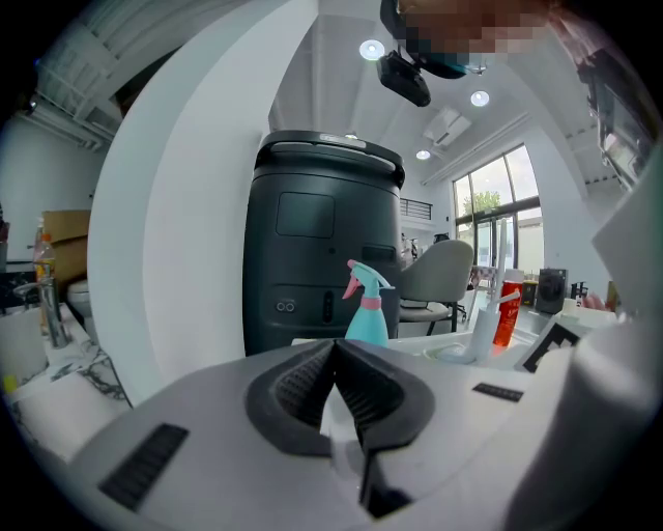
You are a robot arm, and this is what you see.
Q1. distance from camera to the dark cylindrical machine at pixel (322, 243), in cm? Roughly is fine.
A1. 40 cm

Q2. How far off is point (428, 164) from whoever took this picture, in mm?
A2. 5135 mm

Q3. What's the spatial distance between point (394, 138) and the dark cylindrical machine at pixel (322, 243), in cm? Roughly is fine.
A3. 620 cm

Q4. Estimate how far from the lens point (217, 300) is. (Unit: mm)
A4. 230 mm

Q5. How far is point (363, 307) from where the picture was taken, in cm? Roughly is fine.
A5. 22 cm

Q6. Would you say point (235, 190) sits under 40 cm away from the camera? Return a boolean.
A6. True

